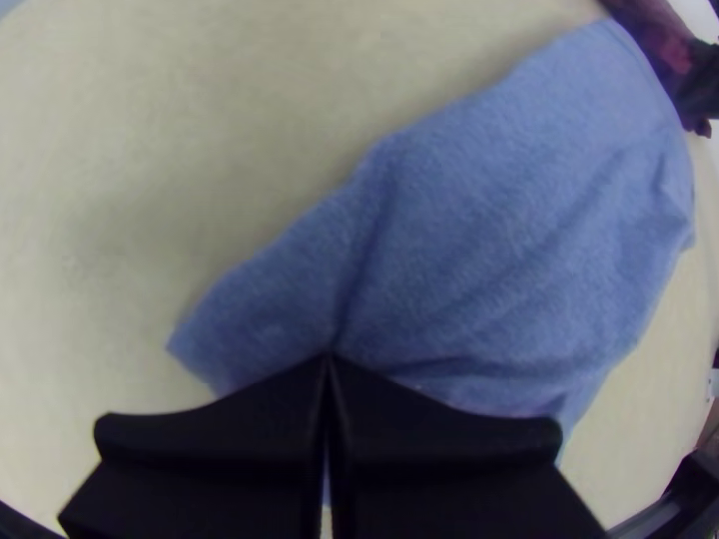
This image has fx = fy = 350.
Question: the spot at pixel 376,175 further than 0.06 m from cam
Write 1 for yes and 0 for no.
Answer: 1

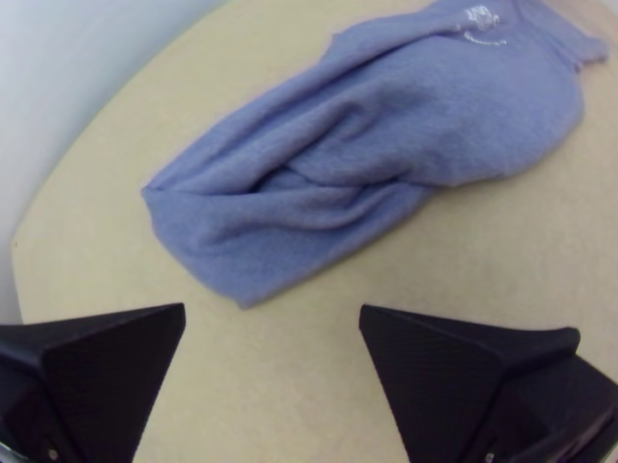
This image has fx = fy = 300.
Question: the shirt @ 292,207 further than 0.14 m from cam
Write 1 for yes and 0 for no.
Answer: 1

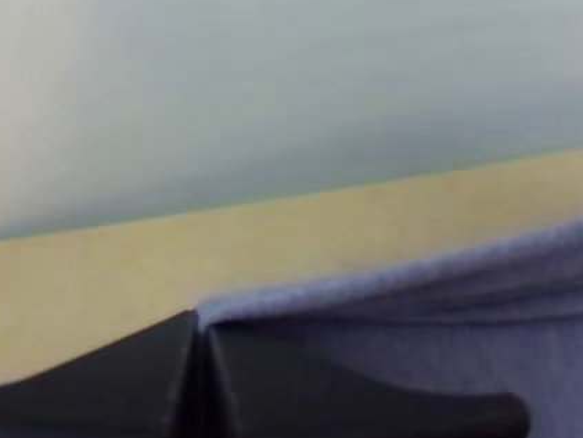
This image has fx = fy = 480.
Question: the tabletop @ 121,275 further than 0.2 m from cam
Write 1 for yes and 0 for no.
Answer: 1

